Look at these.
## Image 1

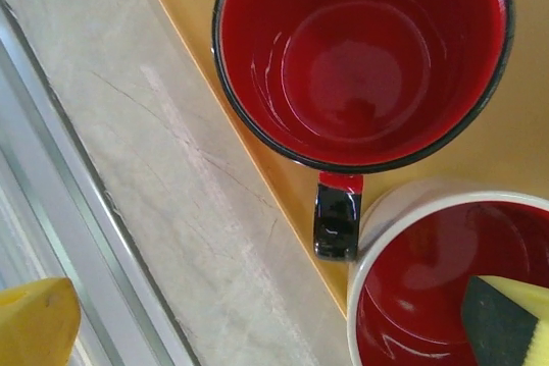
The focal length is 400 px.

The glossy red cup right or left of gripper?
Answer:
right
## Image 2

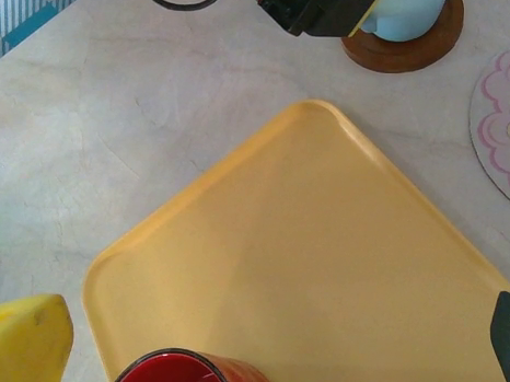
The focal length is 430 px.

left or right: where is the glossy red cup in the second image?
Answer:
left
